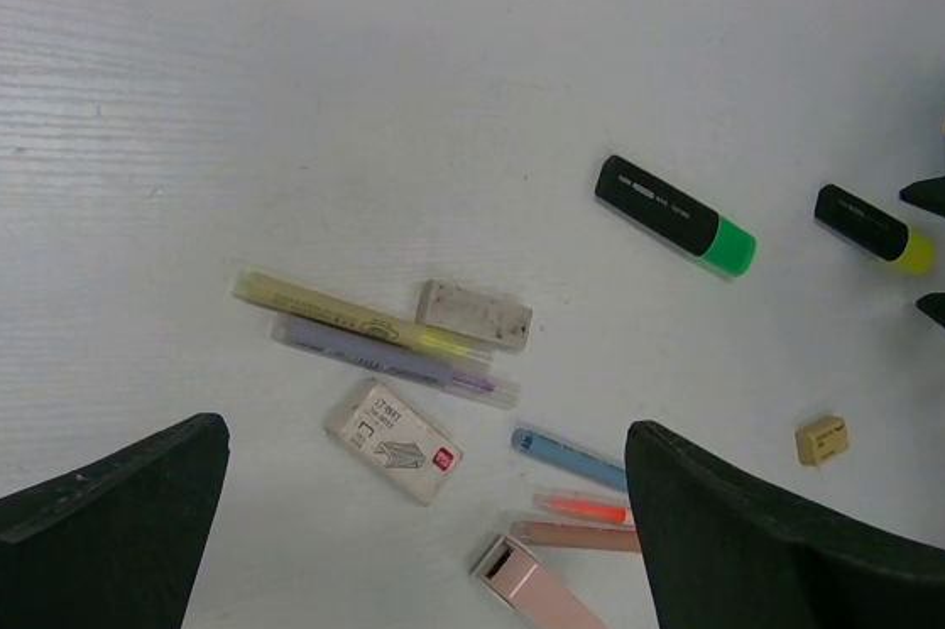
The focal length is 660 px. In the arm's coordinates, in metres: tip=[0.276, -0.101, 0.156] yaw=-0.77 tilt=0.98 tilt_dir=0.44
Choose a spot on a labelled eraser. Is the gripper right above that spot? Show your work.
Labelled eraser: at (372, 421)
Going straight down, the gripper lands at: (279, 397)
Error right in the picture ≈ 0.035 m
Error up in the picture ≈ -0.010 m
Picture right, in the arm's axes = (cos(yaw), sin(yaw)) = (cos(-0.77), sin(-0.77)) = (0.718, -0.696)
Picture up, in the arm's axes = (-sin(yaw), cos(yaw)) = (0.696, 0.718)
Move = error right × picture right + error up × picture up = 0.035 × (0.718, -0.696) + (-0.010) × (0.696, 0.718) = (0.018, -0.032) m
Goal = tip + move = (0.276, -0.101) + (0.018, -0.032) = (0.294, -0.133) m
Length of the move = √(0.018² + (-0.032)²) = 0.037 m
Lined up (within 0.02 m)? 0.037 ≥ 0.02, so no
